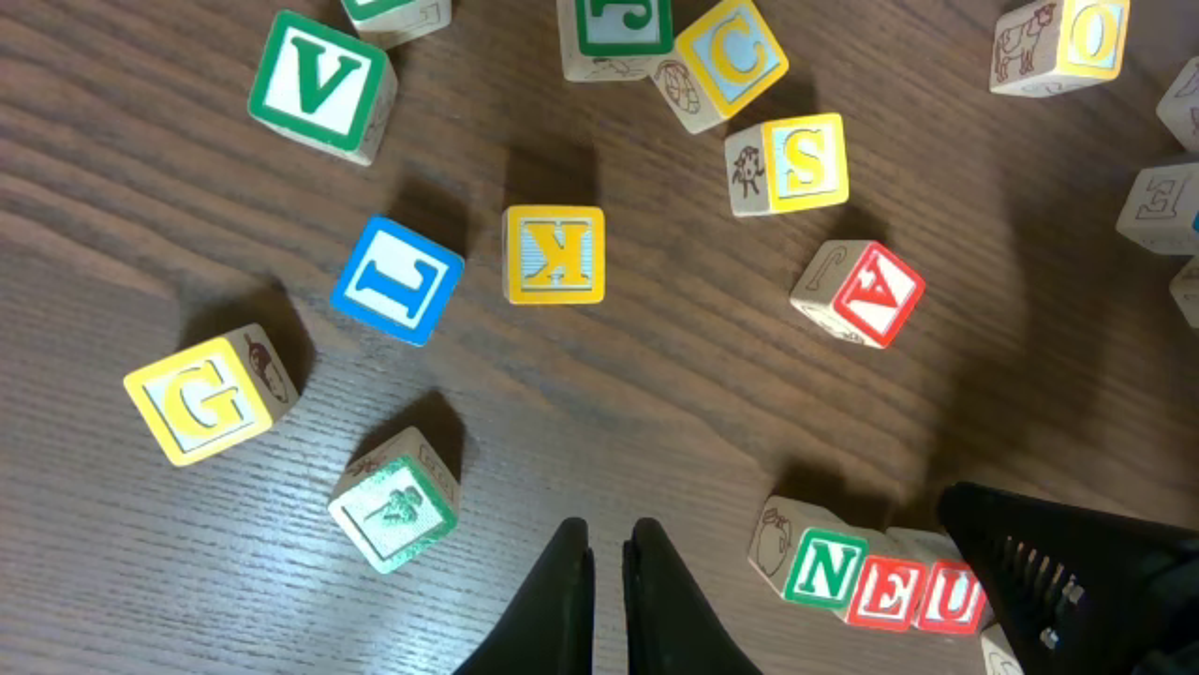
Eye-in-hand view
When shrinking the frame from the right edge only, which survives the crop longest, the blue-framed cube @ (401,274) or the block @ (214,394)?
the block
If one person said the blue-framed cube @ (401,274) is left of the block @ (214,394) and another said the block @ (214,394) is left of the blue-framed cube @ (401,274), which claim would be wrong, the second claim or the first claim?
the first claim
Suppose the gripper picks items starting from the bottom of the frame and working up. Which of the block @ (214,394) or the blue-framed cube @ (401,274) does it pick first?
the block
